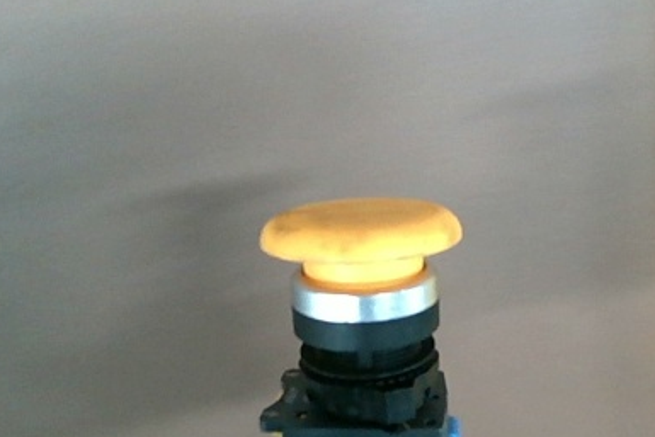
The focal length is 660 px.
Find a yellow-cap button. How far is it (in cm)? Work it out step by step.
Location: (354, 244)
Edges: (261, 244), (455, 244)
Size in pixels = 455 - 261 = 194 px
Real size ≈ 3.8 cm
Distance = focal length × real size / size in pixels = 660 × 3.8 / 194 = 12.9 cm
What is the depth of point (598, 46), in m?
0.229
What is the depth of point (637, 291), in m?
0.268
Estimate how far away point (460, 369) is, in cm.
27.1
